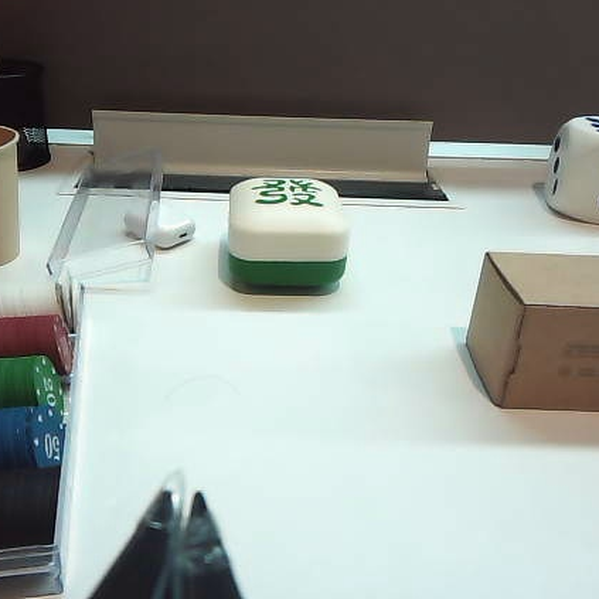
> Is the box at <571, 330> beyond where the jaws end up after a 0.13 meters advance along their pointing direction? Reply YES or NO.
YES
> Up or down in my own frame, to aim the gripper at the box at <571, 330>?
down
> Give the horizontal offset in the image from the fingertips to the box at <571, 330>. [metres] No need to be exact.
0.18 meters right
